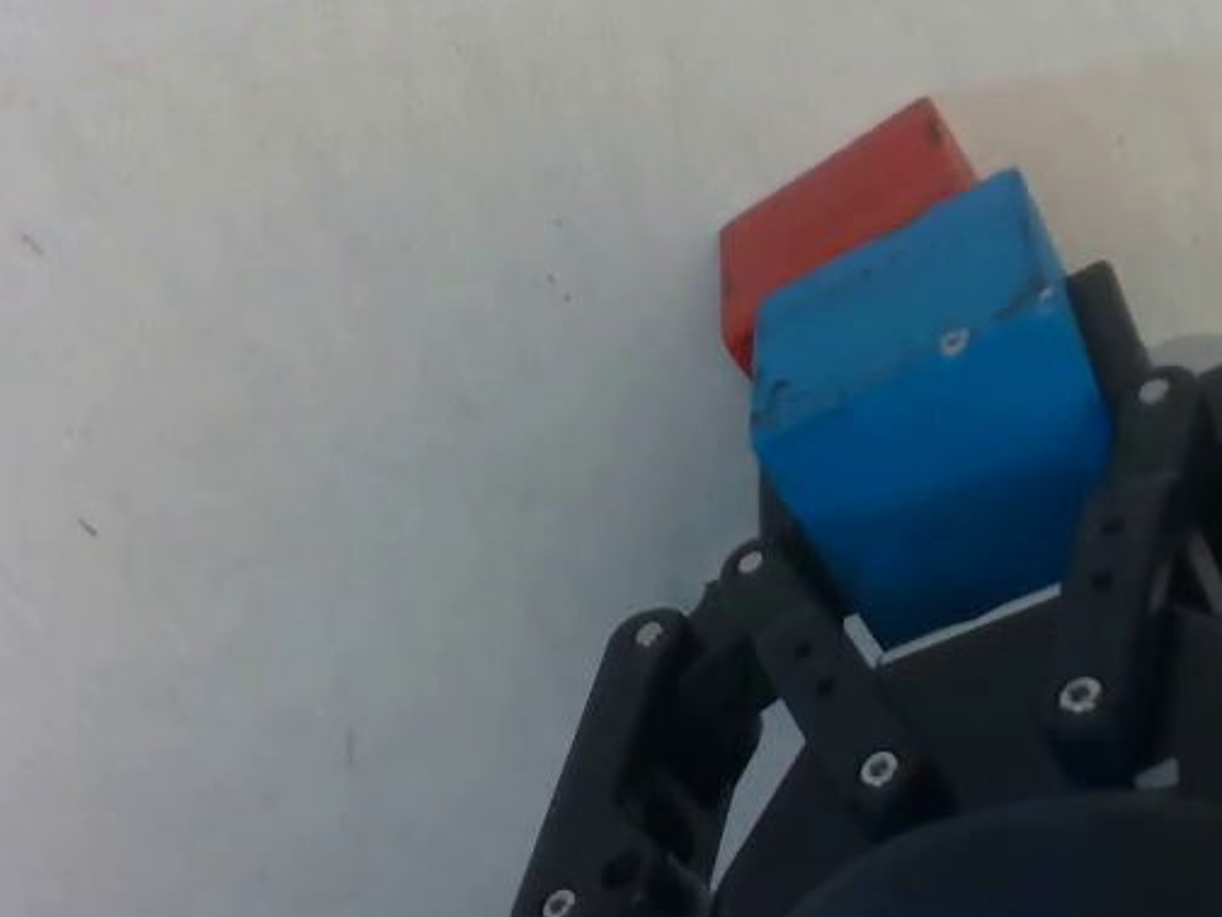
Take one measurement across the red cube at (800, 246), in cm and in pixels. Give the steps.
True span ≈ 5.4 cm
Opposite edges: (720, 315), (945, 124)
Span in pixels = √((945 − 720)² + (315 − 124)²) = 295 px
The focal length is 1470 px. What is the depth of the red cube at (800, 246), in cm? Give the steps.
Depth = focal length × true span ÷ span in pixels = 1470 × 5.4 ÷ 295 = 26.9 cm
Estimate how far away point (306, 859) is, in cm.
41.1
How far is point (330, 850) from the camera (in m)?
0.41
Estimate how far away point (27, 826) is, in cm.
40.0
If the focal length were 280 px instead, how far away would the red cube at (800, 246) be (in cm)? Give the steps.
Depth = focal length × true span ÷ span in pixels = 280 × 5.4 ÷ 295 = 5.1 cm
